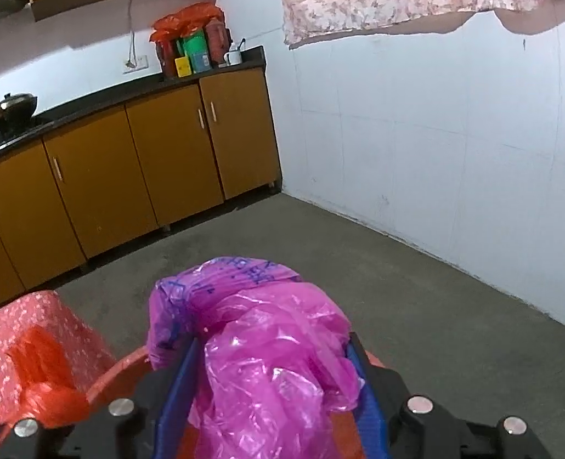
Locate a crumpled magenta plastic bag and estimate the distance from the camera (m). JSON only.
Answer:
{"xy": [273, 422], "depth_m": 0.075}

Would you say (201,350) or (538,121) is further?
(538,121)

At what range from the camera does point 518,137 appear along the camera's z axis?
0.74m

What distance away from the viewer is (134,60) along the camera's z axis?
176.3 centimetres

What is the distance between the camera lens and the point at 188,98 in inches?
59.82

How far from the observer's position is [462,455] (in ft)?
0.18

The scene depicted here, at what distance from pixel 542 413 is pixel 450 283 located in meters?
0.57

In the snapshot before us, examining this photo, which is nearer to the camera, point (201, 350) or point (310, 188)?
point (201, 350)

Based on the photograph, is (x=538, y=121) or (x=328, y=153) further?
(x=328, y=153)

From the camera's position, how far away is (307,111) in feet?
5.01

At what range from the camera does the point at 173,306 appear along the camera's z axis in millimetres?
111

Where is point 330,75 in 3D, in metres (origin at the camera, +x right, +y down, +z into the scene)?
(0.201, -0.644, 1.295)

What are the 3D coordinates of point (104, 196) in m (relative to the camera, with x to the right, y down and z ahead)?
(-0.840, -0.171, 1.442)

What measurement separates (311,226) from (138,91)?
3.410 feet

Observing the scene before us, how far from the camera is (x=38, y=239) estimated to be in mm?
1301

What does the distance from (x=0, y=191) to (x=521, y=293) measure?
210.1 cm

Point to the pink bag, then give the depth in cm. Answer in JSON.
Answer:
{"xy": [273, 395], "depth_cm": 8.1}

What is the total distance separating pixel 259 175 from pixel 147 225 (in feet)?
2.20

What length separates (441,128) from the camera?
0.96 m
